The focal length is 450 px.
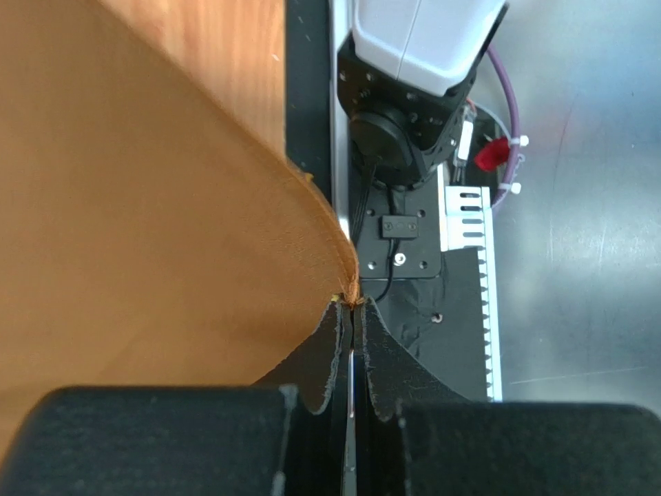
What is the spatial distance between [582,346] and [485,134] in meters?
0.195

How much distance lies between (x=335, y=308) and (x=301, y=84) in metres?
0.276

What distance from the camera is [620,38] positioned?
0.401 metres

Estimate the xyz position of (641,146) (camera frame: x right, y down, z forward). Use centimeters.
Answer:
(28.4, -9.3, 39.0)

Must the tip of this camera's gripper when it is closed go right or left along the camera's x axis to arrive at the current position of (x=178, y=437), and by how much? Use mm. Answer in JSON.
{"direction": "left", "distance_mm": 18}

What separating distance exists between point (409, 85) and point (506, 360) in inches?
9.48

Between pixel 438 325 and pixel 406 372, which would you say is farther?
pixel 438 325

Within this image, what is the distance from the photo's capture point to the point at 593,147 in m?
0.383

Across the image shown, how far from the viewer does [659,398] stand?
1.191 ft

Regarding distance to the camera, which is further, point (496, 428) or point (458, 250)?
point (458, 250)

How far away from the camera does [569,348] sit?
35.7 cm

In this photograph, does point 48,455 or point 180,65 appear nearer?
point 48,455

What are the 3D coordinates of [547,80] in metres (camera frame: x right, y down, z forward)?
(0.192, -0.148, 0.385)

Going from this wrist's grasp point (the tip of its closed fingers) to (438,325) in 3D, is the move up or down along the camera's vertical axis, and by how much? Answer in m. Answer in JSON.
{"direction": "down", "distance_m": 0.040}

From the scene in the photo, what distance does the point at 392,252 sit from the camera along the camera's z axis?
33.7 cm

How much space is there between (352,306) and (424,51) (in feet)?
0.387

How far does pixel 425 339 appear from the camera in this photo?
1.119 ft

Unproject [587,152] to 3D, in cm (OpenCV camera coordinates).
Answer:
(22.7, -8.4, 38.1)

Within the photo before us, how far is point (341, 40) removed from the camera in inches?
14.37

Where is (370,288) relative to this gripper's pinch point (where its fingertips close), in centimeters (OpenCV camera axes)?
(2.3, 1.0, 19.0)

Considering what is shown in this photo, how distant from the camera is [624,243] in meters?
0.376

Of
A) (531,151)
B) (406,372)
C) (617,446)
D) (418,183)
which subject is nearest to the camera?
(617,446)

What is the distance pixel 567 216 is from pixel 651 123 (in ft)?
0.431

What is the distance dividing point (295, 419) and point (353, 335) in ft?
0.240

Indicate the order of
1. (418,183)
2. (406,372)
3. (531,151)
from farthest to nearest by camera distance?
(531,151) → (418,183) → (406,372)

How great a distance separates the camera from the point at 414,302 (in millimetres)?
343

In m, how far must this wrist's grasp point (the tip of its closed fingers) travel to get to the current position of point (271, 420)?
0.117
